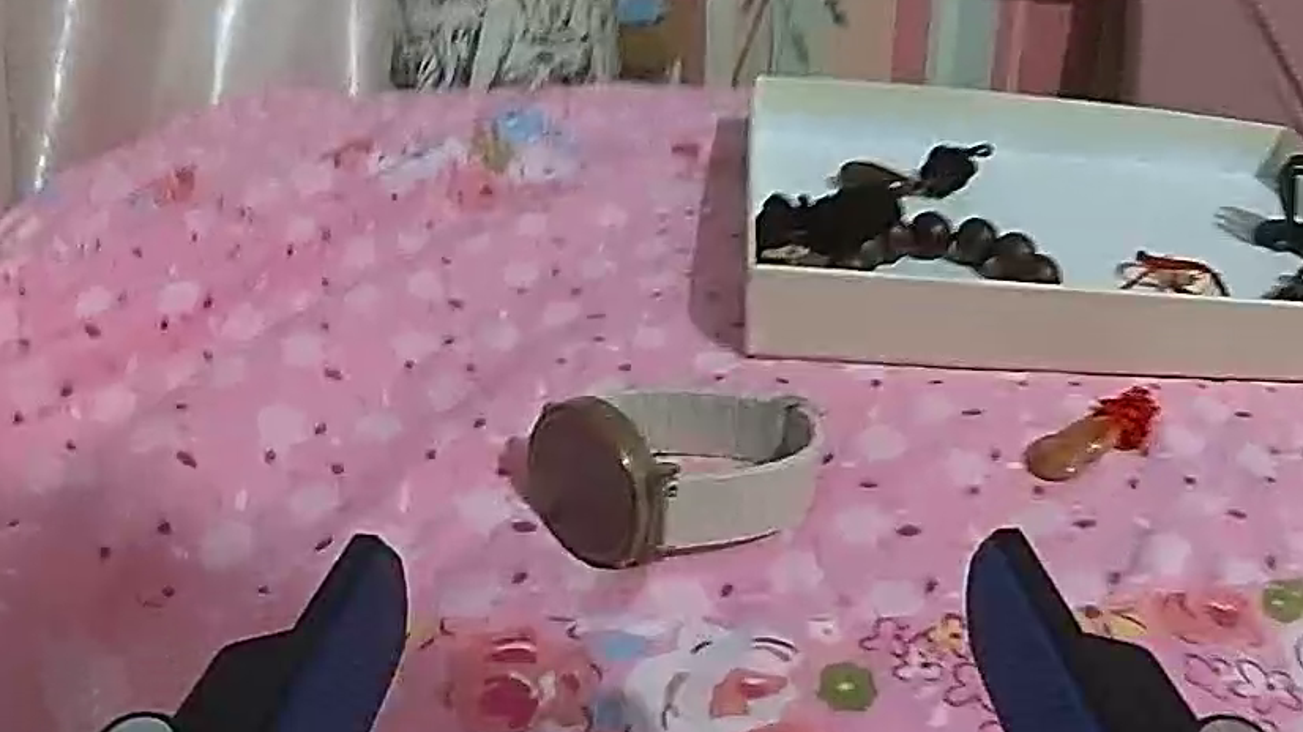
If the red-tasselled pendant at (1092, 436)'s image x-coordinate (increasing rightward) were mistakenly reported using the white-strap watch at (666, 475)'s, would the value be too small or too large?
[A] too large
[B] too small
[B]
If the red-tasselled pendant at (1092, 436) is pushed straight away from the white-strap watch at (666, 475), which way does the red-tasselled pendant at (1092, 436) slide in the image, left or right?
[A] left
[B] right
[B]
Which half of the picture would contain the part of the white tray at (1123, 341), left or right, after a flip that keeps the top and bottom edges where they are?
[A] right
[B] left
[B]
